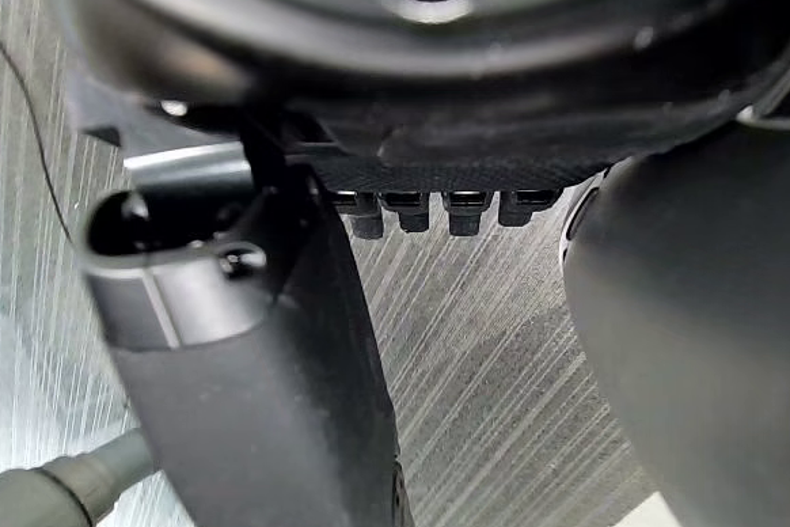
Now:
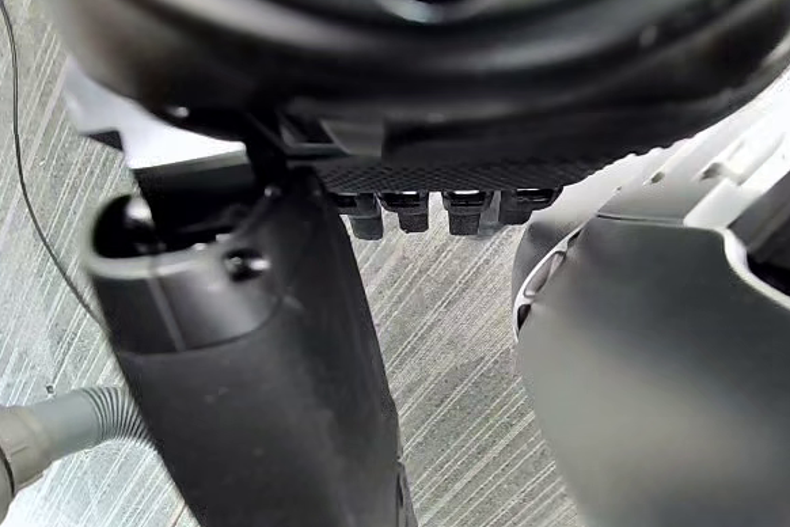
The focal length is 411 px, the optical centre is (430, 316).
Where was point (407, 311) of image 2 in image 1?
[425, 297]
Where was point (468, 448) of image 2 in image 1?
[503, 419]
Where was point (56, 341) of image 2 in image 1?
hidden
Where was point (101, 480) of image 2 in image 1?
hidden
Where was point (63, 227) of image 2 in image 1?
hidden
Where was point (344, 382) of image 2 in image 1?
on the gripper
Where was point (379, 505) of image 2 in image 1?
on the gripper
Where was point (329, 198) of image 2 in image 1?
on the gripper
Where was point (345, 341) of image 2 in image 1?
on the gripper
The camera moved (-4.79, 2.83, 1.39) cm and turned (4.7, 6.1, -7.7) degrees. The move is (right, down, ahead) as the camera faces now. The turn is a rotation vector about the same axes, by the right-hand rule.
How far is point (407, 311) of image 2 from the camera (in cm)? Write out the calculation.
Match in image 1: (425, 297)
Lens distortion: small
With the camera's turn undone = (425, 297) rotated by (-4.7, -6.1, 7.7) degrees = (381, 327)
Shift in x = 381 − 407 = -26 px
Pixels from centre = 381 − 430 = -49 px
Depth = (focal length × move right − pixels from centre × move ahead) ÷ shift = (411 × (-4.79) − (-49) × 1.39) ÷ (-26) = (-1968.69 − (-68.11)) ÷ (-26) = -1900.58 ÷ (-26) = 73.1 cm
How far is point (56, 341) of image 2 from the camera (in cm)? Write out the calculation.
Match in image 1: hidden, so can't triangulate
Depth by eye ≈ 84.0 cm
